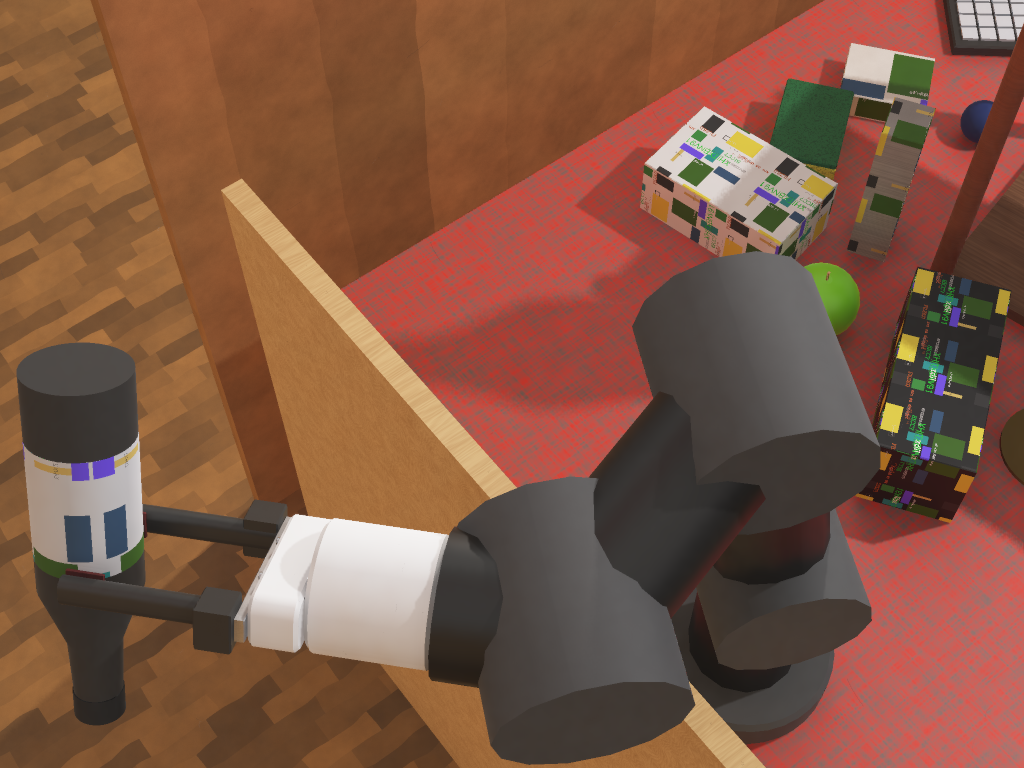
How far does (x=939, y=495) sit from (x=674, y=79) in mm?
808

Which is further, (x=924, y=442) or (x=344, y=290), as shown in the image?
(x=344, y=290)

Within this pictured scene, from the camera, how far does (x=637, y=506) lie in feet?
2.513

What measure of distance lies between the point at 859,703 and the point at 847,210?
19.89 inches

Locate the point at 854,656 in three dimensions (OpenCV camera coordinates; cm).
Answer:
(27.5, 21.9, 116.3)

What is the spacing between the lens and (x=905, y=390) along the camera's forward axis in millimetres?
1198

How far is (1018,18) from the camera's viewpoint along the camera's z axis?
1535 mm

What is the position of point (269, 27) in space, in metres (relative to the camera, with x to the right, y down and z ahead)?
(-0.221, -0.326, 1.324)

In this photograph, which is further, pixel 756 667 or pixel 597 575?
pixel 756 667

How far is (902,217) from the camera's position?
141.0 cm

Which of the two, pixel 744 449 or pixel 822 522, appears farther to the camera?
pixel 822 522

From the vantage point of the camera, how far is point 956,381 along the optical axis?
1.202 m

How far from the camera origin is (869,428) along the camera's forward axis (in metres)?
0.775

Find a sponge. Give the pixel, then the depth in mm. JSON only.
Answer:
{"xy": [812, 124], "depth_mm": 1425}

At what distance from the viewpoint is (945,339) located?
1.226 m

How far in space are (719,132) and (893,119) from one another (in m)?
0.183

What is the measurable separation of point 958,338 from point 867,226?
0.560 feet

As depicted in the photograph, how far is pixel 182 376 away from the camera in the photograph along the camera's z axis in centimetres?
204.0
